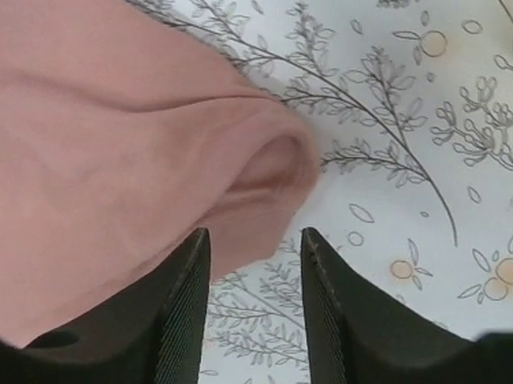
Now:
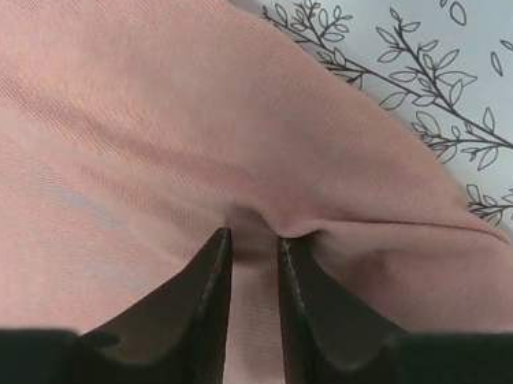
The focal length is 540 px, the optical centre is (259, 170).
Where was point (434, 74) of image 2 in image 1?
[225, 19]
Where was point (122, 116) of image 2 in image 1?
[47, 77]
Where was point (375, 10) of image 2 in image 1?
out of view
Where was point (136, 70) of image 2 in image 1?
[53, 44]
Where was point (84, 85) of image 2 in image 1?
[23, 59]
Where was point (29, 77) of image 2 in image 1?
out of view
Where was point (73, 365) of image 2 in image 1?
on the gripper
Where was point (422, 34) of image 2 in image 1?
out of view
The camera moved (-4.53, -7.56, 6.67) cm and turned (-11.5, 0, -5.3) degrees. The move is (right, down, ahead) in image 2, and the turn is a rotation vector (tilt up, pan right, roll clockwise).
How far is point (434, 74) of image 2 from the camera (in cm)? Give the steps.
Same point in image 1: (225, 19)
Lens distortion: small
Corrected for the turn = (225, 19) rotated by (11.5, 0, 5.3) degrees = (243, -109)
Parallax in x = 243 − 434 = -191 px
Pixels from centre = 243 − 259 = -16 px
Depth = (focal length × move right − pixels from centre × move ahead) ÷ parallax = (540 × (-4.53) − (-16) × 6.67) ÷ (-191) = (-2446.2 − (-106.72)) ÷ (-191) = -2339.48 ÷ (-191) = 12.2 cm
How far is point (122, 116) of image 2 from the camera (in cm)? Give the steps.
Same point in image 1: (47, 77)
Lens distortion: small
Corrected for the turn = (47, 77) rotated by (11.5, 0, 5.3) degrees = (49, -61)
Parallax in y = -61 − 116 = -177 px
Pixels from centre = -61 − 170 = -231 px
Depth = (focal length × move down − pixels from centre × move ahead) ÷ parallax = (540 × (-7.56) − (-231) × 6.67) ÷ (-177) = (-4082.4 − (-1540.77)) ÷ (-177) = -2541.63 ÷ (-177) = 14.4 cm
